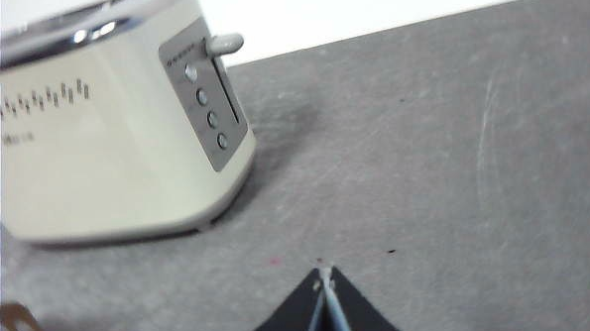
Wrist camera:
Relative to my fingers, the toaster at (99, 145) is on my left.
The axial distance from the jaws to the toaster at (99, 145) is 21.9cm.
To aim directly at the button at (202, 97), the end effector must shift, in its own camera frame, up.
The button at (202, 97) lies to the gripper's left.
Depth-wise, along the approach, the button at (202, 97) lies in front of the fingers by 26.4cm.
